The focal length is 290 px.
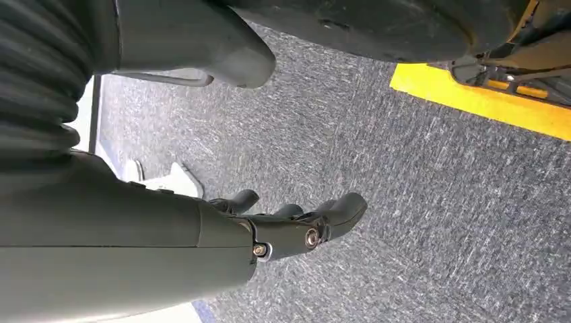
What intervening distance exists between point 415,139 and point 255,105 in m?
0.465

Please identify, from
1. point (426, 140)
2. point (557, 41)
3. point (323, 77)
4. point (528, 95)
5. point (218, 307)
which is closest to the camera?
point (557, 41)

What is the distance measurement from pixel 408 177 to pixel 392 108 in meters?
0.134

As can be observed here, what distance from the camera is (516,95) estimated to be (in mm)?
397

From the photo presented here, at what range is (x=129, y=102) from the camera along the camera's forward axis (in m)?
1.584

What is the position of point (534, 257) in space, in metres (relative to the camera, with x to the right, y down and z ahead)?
(0.350, 0.132, 0.405)

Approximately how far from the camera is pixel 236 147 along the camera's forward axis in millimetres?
899

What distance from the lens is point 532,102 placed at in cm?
40.3

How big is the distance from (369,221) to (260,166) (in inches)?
13.87

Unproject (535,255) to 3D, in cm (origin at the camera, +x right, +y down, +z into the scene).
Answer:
(35.0, 12.9, 40.4)

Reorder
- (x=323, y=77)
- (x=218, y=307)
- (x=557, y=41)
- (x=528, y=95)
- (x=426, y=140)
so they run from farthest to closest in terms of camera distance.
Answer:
(x=218, y=307)
(x=323, y=77)
(x=426, y=140)
(x=528, y=95)
(x=557, y=41)

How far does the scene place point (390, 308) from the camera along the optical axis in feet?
1.794

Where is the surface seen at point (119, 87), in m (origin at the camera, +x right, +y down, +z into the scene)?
(-0.981, -0.448, 1.705)

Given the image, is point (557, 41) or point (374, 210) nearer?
point (557, 41)

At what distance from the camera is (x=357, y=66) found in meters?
0.598

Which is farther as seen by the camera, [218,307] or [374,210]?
[218,307]

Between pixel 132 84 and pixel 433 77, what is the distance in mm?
1522

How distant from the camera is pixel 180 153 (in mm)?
1159

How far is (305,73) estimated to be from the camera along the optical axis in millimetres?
702

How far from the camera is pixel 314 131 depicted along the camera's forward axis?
68.8 centimetres

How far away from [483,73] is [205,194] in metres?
0.856

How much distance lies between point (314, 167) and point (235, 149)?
1.042 feet

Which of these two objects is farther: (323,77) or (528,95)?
(323,77)
